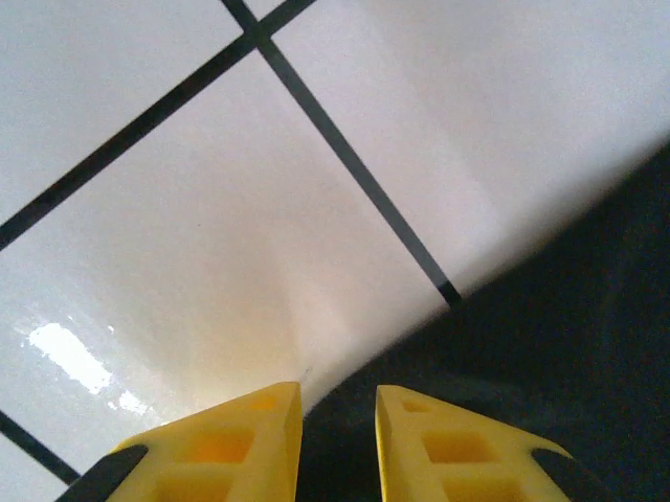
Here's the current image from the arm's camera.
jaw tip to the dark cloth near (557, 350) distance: 6.3 cm
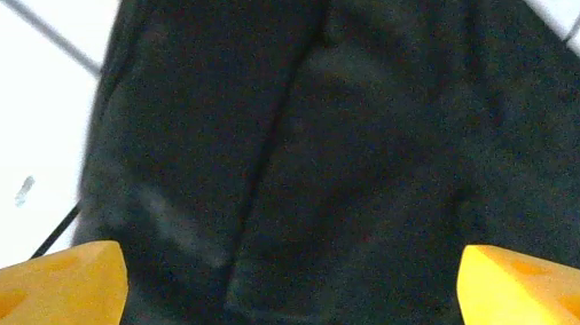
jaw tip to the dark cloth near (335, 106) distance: 18.0 cm
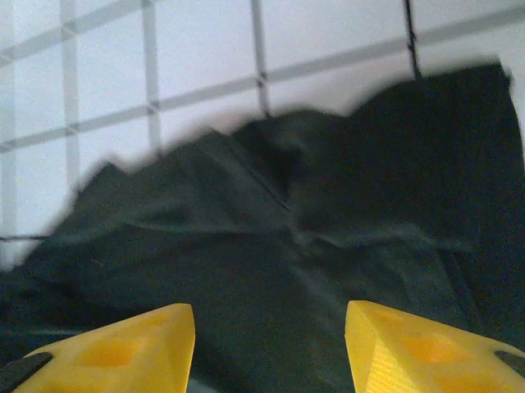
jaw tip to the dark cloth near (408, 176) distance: 13.2 cm
